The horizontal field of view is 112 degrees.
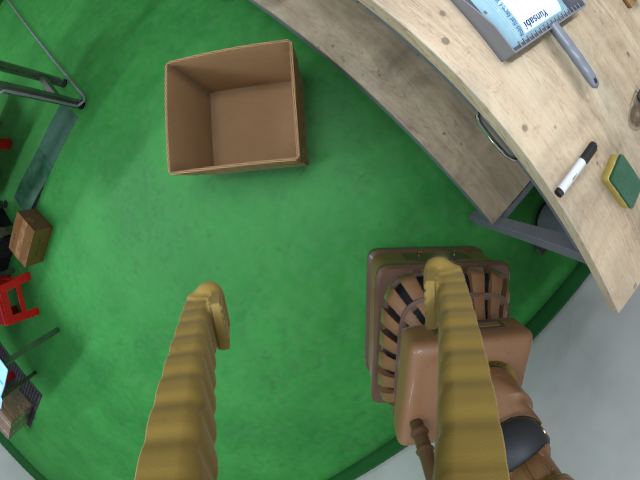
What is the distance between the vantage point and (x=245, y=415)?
1593 mm

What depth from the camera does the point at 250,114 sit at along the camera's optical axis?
1311 mm

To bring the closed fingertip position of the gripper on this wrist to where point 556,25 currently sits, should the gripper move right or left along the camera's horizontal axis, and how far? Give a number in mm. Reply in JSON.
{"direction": "right", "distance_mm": 386}

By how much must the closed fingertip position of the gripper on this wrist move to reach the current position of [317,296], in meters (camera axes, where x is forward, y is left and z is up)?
(1.218, 0.014, -0.212)

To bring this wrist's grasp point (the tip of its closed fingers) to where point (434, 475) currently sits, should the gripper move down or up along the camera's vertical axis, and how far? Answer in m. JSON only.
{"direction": "down", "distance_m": 0.017}

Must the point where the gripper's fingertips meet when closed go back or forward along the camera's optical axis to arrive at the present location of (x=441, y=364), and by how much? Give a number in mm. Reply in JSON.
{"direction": "back", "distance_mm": 124}

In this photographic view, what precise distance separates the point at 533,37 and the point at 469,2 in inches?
5.12

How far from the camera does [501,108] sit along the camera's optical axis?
43.8cm

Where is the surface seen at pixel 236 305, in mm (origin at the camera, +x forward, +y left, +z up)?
(1472, 390, -306)

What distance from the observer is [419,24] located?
1.376 feet

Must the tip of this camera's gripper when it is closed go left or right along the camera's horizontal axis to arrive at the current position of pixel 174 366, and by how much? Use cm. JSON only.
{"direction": "left", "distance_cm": 6.3}

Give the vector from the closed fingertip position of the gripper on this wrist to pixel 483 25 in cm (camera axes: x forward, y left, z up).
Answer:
(16.0, -25.2, 37.6)

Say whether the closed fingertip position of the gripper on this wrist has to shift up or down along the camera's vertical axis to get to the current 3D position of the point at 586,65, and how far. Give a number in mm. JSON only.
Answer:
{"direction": "up", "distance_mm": 329}

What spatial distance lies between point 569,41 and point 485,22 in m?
0.158

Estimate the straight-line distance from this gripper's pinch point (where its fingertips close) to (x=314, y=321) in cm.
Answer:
128.5

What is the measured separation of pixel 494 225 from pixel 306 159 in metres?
0.762

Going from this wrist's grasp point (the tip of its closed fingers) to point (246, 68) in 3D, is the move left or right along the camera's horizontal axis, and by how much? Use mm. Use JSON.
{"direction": "left", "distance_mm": 272}

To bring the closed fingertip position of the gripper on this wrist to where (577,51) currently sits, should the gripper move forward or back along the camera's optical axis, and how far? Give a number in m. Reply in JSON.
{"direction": "forward", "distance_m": 0.127}

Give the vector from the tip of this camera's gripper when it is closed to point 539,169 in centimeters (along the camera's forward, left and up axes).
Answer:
(22.1, -36.3, 15.8)

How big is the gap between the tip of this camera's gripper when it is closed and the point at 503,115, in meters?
0.430
